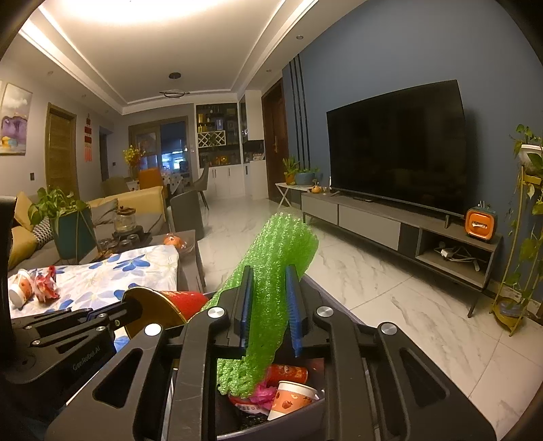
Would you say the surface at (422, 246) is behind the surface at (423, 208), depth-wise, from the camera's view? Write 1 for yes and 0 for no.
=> 0
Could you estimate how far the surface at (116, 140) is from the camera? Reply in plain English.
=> Estimated at 3.74 m.
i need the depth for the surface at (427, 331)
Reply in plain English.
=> I'd estimate 0.65 m.
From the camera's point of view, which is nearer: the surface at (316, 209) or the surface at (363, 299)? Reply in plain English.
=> The surface at (363, 299) is closer to the camera.
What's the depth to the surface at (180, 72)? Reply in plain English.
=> About 2.77 m from the camera.
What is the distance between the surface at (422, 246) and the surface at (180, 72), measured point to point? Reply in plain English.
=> I get 4.15 m.
